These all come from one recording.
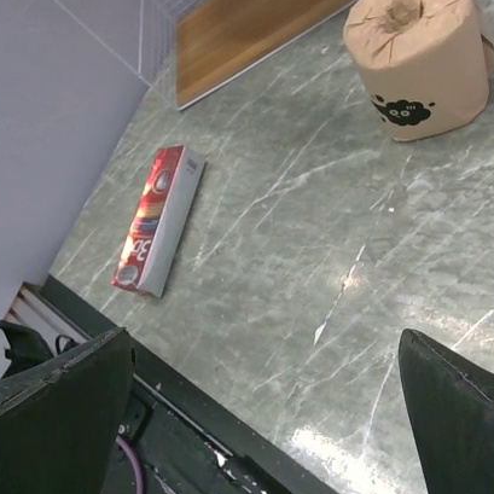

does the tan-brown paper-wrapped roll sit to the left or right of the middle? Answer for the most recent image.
Right.
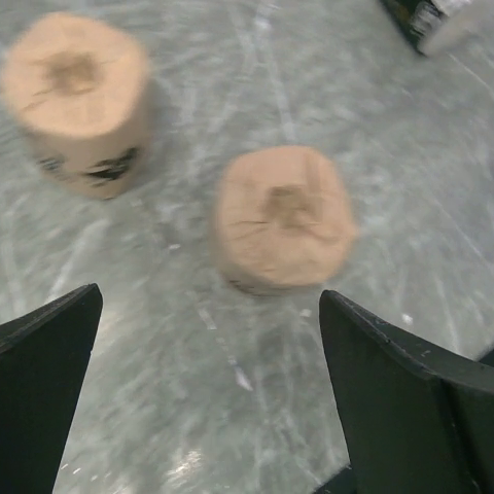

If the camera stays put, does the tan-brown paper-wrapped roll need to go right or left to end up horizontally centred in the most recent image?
Right.
